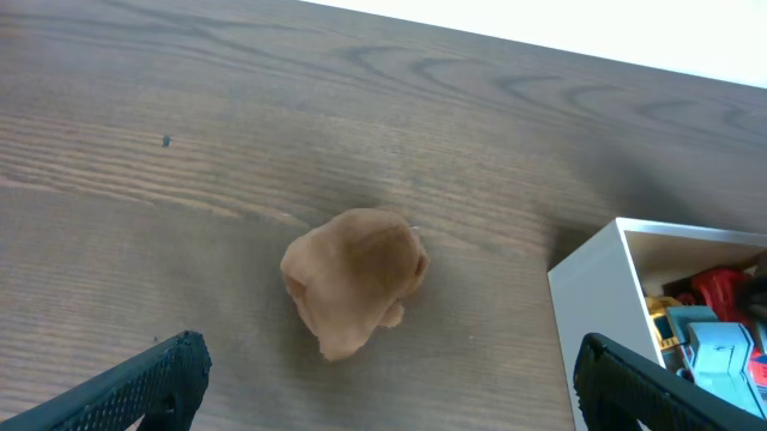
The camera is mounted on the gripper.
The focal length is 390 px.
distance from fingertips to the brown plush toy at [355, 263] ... 16.1 centimeters
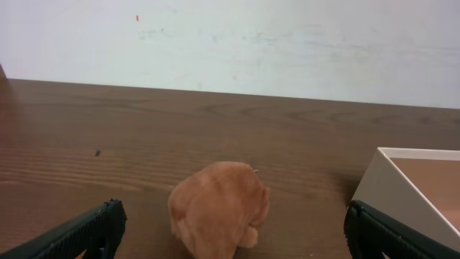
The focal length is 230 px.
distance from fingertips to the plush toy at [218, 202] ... 12.3 centimeters
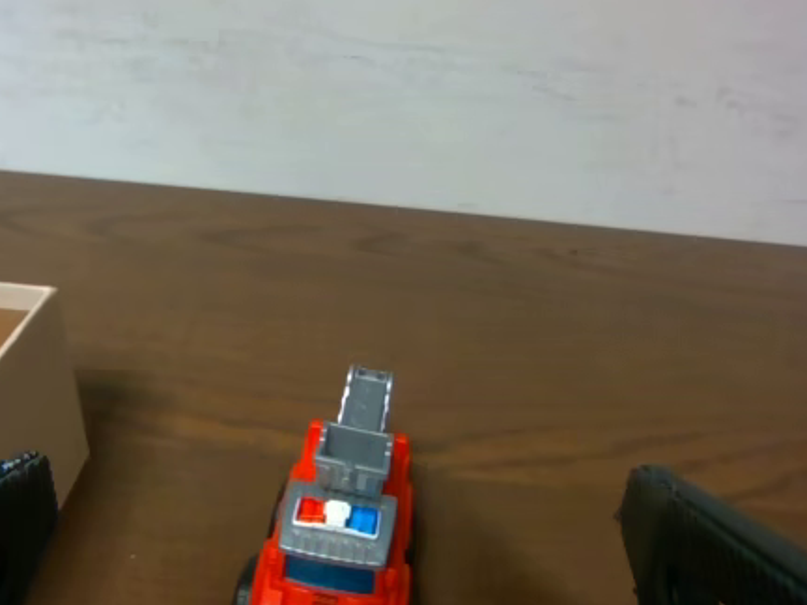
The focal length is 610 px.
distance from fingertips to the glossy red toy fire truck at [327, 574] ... 13.3 centimeters
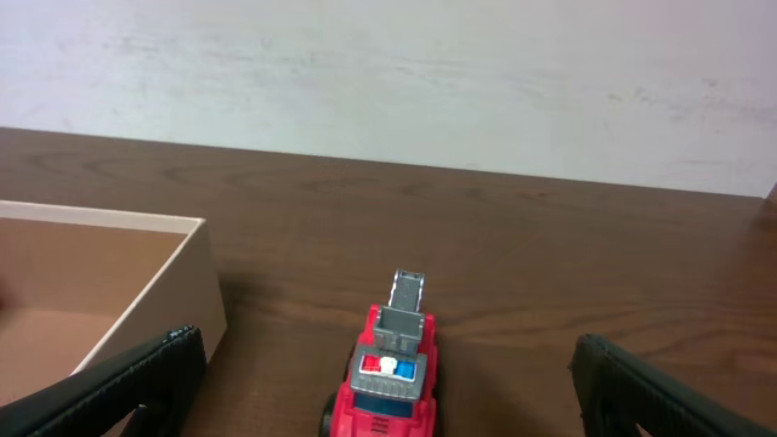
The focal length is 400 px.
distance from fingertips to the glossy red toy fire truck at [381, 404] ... 13.3 centimeters
